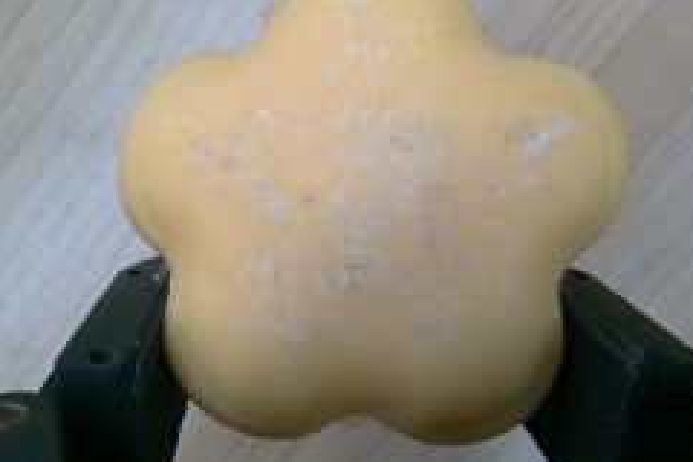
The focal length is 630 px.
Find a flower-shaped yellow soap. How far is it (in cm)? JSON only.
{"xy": [376, 168], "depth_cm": 7.1}
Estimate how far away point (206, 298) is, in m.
0.075
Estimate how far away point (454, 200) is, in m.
0.071
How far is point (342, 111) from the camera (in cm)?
7.1
